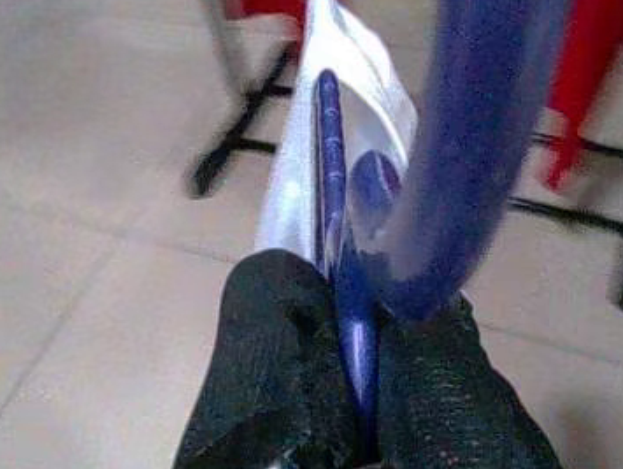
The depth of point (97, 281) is 41.0in.
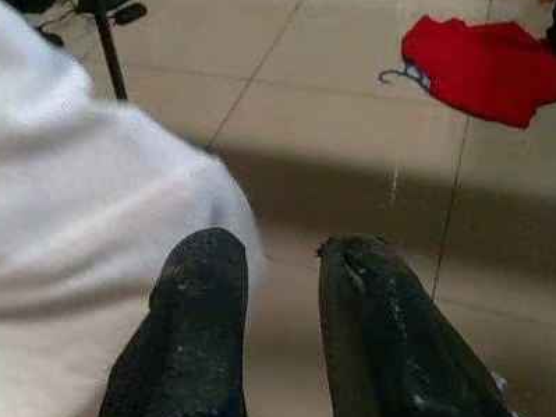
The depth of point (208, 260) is 3.1in.
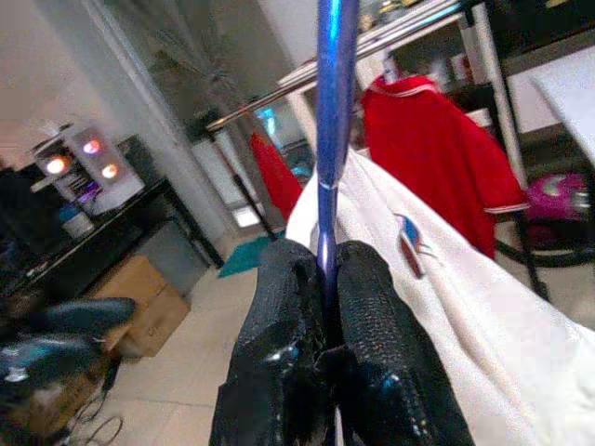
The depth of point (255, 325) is 2.6in.
